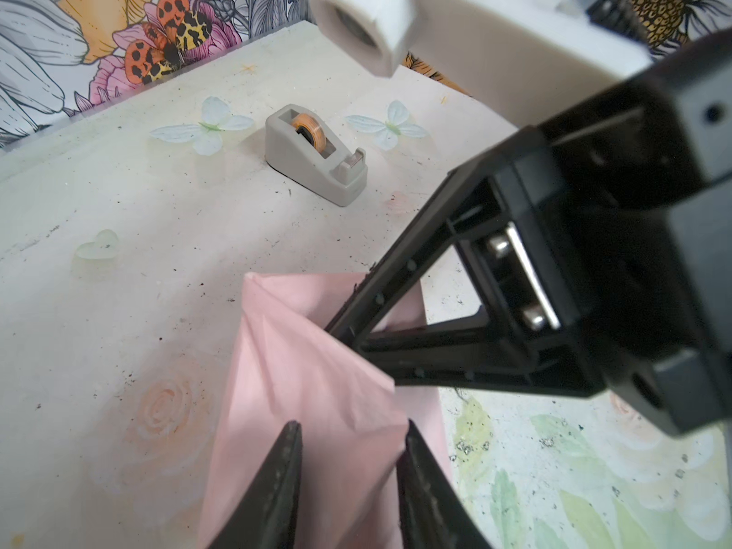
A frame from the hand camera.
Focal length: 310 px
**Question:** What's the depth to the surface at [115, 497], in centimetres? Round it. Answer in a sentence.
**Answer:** From the viewpoint of this photo, the surface at [115, 497] is 19 centimetres away.

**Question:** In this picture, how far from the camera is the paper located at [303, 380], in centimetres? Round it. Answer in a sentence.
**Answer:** The z-distance from the camera to the paper located at [303, 380] is 11 centimetres.

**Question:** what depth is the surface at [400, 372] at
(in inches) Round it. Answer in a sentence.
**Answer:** Seen from the camera, the surface at [400, 372] lies at a depth of 4 inches.

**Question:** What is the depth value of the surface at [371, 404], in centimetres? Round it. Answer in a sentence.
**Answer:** Along the camera's viewing axis, the surface at [371, 404] is 9 centimetres out.

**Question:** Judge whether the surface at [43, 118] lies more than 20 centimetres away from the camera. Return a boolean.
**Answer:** true

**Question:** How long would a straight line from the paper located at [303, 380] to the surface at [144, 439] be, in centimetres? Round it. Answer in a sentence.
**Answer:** The straight-line distance between the paper located at [303, 380] and the surface at [144, 439] is 17 centimetres.

